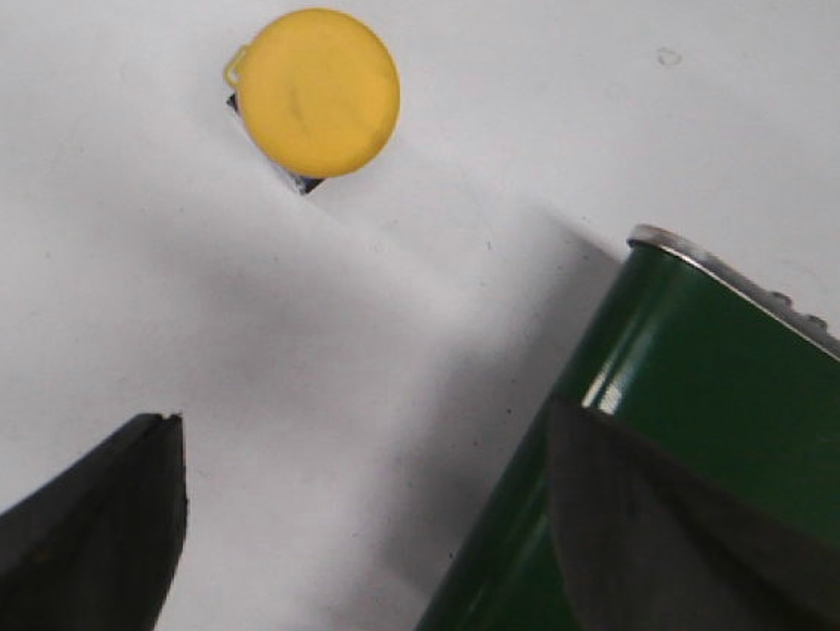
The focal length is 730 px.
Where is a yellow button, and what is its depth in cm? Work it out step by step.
Position in the image: (315, 84)
Edge pixels: (260, 34), (378, 153)
Size in pixels = sqrt((378 - 260)^2 + (153 - 34)^2) = 168 px
Physical size ≈ 3.8 cm
Depth = focal length * physical size / size in pixels = 730 * 3.8 / 168 = 16.5 cm
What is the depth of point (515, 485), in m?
0.200
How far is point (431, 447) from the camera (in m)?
0.261
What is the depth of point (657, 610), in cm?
8.4
